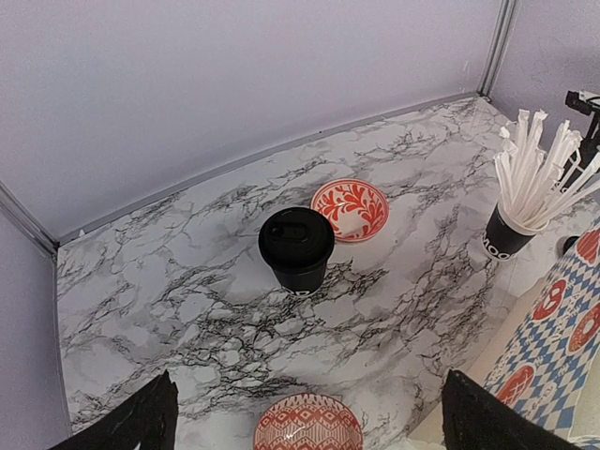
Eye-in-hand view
Approach-axis distance from fingertips to the red patterned dish at (303, 421), please. A rough figure will do. Answer in a sentence.
In the pointing direction, the distance still to close between the jaws and the red patterned dish at (303, 421) is 143 mm.

How far left/right must the TCP travel to sit in line with the black lid? A rough figure will do. Answer in a sentence.
Relative to the jaws, the side-to-side position of the black lid is 12 mm to the left.

Does pointing the jaws straight at the red patterned dish at (303, 421) require an upward or a downward shift in the gripper camera image? Answer in a sentence.
In this camera frame, the fingers aim at the red patterned dish at (303, 421) once they move down.

Give me the range from the camera to the black lid. A rough figure will do. Answer in a sentence.
The black lid is at a depth of 359 mm.

